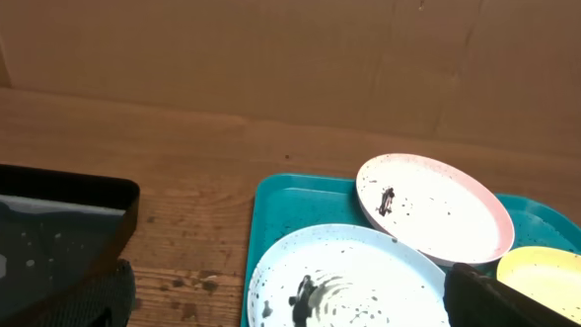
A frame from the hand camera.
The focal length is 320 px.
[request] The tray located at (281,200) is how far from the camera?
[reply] 15.6in
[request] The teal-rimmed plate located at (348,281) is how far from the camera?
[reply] 11.8in
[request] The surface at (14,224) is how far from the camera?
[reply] 12.0in
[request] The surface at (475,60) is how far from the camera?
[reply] 22.1in
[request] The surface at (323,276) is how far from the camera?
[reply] 11.9in
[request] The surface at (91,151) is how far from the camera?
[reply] 17.2in
